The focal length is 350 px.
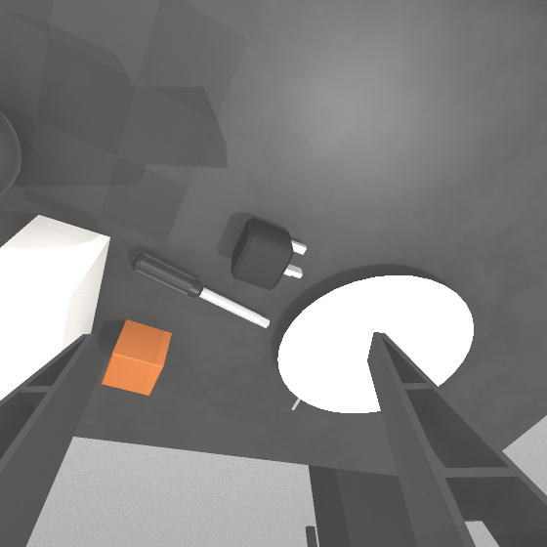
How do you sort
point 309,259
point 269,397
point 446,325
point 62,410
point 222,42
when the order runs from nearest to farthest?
point 62,410 → point 222,42 → point 309,259 → point 446,325 → point 269,397

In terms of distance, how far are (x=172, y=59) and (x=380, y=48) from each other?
4.80 inches

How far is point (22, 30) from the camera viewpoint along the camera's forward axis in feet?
0.631

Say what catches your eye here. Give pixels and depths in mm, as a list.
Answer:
- block (46, 294): 200 mm
- charger (265, 255): 239 mm
- plate (348, 326): 327 mm
- screwdriver (188, 284): 275 mm

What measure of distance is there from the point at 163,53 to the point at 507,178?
0.812 feet

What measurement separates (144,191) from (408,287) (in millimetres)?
220

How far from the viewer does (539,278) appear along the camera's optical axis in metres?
0.313

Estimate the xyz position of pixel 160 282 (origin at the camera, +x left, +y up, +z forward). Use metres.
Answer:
(0.087, -0.007, 0.270)

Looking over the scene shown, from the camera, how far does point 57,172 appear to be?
0.775 ft

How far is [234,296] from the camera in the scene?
0.305 meters

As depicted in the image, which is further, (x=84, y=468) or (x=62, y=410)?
(x=84, y=468)

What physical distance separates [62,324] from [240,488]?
2.640 metres

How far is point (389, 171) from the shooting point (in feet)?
0.819

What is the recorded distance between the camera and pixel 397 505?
71.75 inches

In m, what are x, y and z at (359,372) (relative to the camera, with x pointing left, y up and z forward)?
(-0.090, -0.103, 0.365)

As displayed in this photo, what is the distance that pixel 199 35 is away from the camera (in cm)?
19.8

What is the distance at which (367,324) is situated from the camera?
327 mm

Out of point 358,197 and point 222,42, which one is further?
point 358,197
